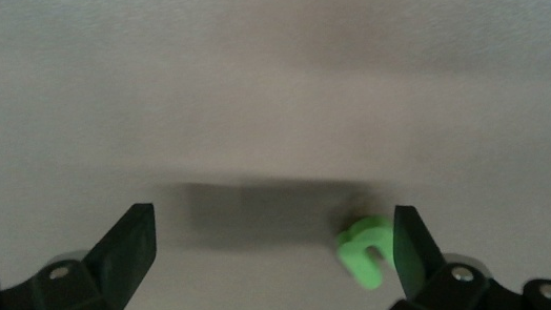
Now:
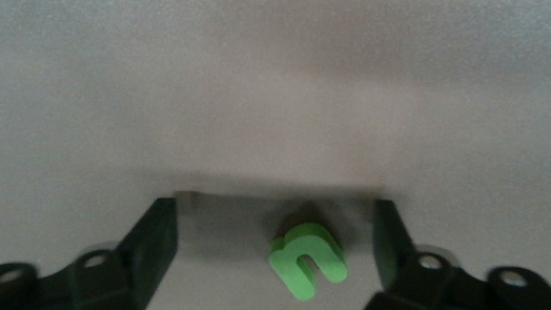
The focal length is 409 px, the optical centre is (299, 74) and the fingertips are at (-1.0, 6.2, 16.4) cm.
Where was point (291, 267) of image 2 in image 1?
[359, 258]
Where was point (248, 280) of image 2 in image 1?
[315, 272]
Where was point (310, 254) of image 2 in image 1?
[377, 246]
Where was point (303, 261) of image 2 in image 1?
[370, 252]
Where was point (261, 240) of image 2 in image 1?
[326, 233]
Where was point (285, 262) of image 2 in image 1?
[353, 253]
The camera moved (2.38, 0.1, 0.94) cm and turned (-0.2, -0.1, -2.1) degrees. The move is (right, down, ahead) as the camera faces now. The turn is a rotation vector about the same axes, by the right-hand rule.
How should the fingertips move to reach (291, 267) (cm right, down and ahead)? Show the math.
Match in image 1: (359, 258)
Lens distortion: small
With the camera's turn undone = (359, 258) rotated by (0.2, 0.1, 2.1) degrees = (353, 258)
Shift in x = 353 - 291 = 62 px
Pixels from centre = 353 - 299 = 54 px
Depth = (focal length * move right - pixels from centre * move ahead) / shift = (409 * 2.38 - 54 * 0.94) / 62 = (973.42 - 50.76) / 62 = 922.66 / 62 = 14.9 cm
Right of the camera = (x - centre x) * depth / focal length = (291 - 299) * 14.9 / 409 = -0.3 cm
Down from the camera = (y - centre y) * depth / focal length = (267 - 74) * 14.9 / 409 = 7.0 cm
From the fingertips = (right, down, depth) - fingertips = (-0.3, 7.0, 14.9) - (-1.0, 6.2, 16.4) = (0.7, 0.8, -1.5) cm
Between the fingers? yes
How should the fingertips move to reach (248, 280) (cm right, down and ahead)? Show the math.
Match in image 1: (315, 272)
Lens distortion: small
With the camera's turn undone = (315, 272) rotated by (0.2, 0.1, 2.1) degrees = (308, 271)
Shift in x = 308 - 248 = 60 px
Pixels from centre = 308 - 299 = 9 px
Depth = (focal length * move right - pixels from centre * move ahead) / shift = (409 * 2.38 - 9 * 0.94) / 60 = (973.42 - 8.46) / 60 = 964.96 / 60 = 16.1 cm
Right of the camera = (x - centre x) * depth / focal length = (248 - 299) * 16.1 / 409 = -2.0 cm
Down from the camera = (y - centre y) * depth / focal length = (280 - 74) * 16.1 / 409 = 8.1 cm
From the fingertips = (right, down, depth) - fingertips = (-2.0, 8.1, 16.1) - (-1.0, 6.2, 16.4) = (-1.0, 1.9, -0.3) cm
Between the fingers? no
